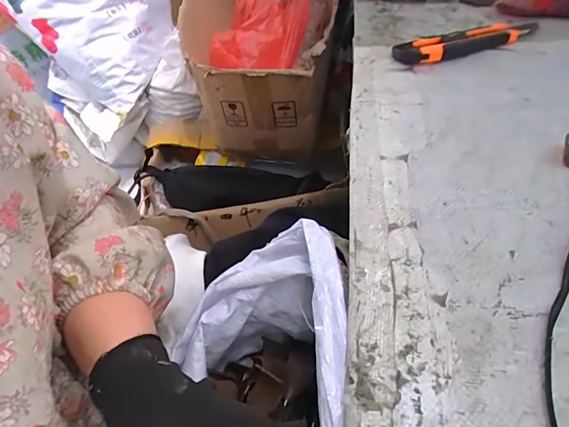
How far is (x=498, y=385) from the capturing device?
0.788 feet

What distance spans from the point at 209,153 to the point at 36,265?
68.0 centimetres

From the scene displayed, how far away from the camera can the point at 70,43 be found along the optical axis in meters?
0.808

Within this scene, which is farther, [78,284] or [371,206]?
[371,206]

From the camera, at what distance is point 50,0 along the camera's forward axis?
0.774 m

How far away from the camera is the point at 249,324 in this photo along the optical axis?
38.0cm

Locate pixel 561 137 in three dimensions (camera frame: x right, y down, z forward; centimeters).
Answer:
(24.9, -6.9, 35.3)

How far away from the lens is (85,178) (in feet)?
0.945

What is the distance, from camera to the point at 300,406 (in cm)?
35.1

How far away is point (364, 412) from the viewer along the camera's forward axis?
23.1 centimetres

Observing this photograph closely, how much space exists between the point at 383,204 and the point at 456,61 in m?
0.231

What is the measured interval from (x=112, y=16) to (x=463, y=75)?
732 millimetres

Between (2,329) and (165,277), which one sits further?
(165,277)

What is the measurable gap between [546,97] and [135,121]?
810 millimetres

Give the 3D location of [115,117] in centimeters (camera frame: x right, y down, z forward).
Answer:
(-37.5, -21.2, 86.9)

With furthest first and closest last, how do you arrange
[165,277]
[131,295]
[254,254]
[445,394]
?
[254,254] > [165,277] > [131,295] > [445,394]

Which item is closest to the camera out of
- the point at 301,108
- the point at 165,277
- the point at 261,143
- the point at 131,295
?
the point at 131,295

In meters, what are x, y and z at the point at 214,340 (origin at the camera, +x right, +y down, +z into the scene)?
(-0.061, 0.111, 0.343)

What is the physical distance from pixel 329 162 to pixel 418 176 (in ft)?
1.683

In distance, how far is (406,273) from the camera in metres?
0.285

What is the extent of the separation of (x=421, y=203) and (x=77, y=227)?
10.51 inches

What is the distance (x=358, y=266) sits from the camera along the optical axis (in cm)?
29.2

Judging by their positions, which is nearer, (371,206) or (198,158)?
(371,206)
